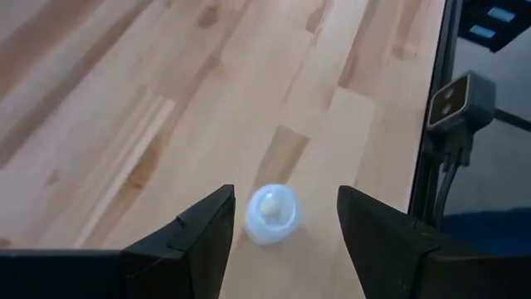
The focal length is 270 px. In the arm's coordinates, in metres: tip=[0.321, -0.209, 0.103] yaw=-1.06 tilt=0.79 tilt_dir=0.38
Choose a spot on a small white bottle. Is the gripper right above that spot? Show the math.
Small white bottle: pixel (271, 213)
Spot straight below the gripper: (273, 221)
Error right in the picture ≈ -0.001 m
Error up in the picture ≈ 0.005 m
Picture right, in the arm's axes = (cos(yaw), sin(yaw)) = (cos(-1.06), sin(-1.06)) = (0.489, -0.872)
Picture up, in the arm's axes = (-sin(yaw), cos(yaw)) = (0.872, 0.489)
Move = error right * picture right + error up * picture up = -0.001 * (0.489, -0.872) + 0.005 * (0.872, 0.489) = (0.004, 0.003) m
Goal = tip + move = (0.321, -0.209) + (0.004, 0.003) = (0.325, -0.206) m
Length of the move = sqrt(0.004^2 + 0.003^2) = 0.005 m
Lined up (within 0.02 m)? 0.005 < 0.02, so yes
